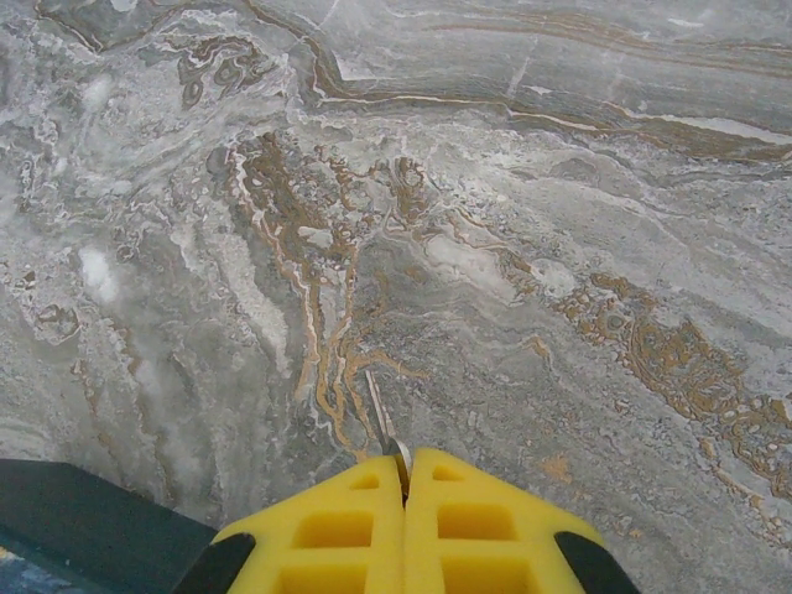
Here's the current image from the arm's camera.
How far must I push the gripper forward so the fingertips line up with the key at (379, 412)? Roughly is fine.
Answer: approximately 63 millimeters
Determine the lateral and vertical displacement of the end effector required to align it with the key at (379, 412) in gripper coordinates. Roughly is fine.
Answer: 8 millimeters to the left / 35 millimeters down
